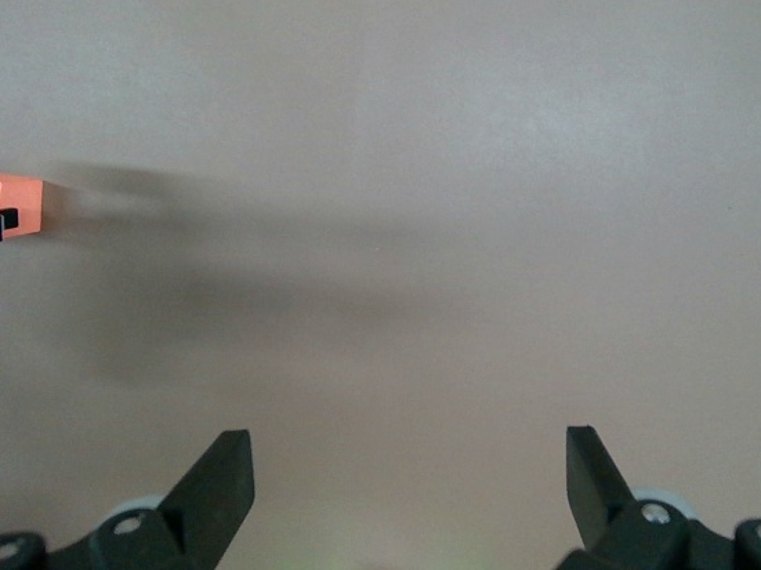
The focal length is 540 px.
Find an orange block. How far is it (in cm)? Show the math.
Position in the image: (18, 209)
Edges: (22, 177), (22, 235)
Span in pixels = 235 − 177 = 58 px
Actual span ≈ 6.6 cm
Distance = focal length × actual span / span in pixels = 540 × 6.6 / 58 = 61.4 cm
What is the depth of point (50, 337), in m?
0.661
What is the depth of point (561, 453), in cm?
66.6
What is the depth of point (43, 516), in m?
0.701
